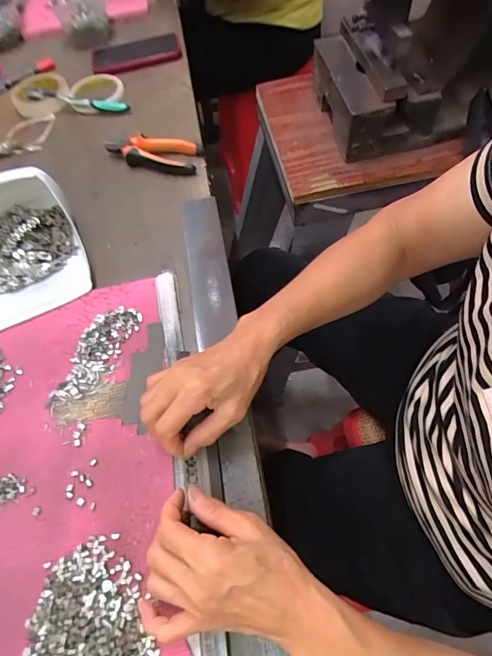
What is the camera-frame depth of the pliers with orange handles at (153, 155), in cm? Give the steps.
Edges: (104, 144), (202, 156)
Physical size across the line of sight ~ 14.7 cm
Size in the image = sqrt((202 - 104)**2 + (156 - 144)**2) = 99 px
Focal length ~ 390 px
Depth = focal length * physical size / size in the image = 390 * 14.7 / 99 = 57.9 cm
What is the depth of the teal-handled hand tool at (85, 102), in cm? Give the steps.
Edges: (27, 94), (129, 109)
Physical size across the line of sight ~ 17.9 cm
Size in the image = sqrt((129 - 27)**2 + (109 - 94)**2) = 103 px
Depth = focal length * physical size / size in the image = 390 * 17.9 / 103 = 67.8 cm
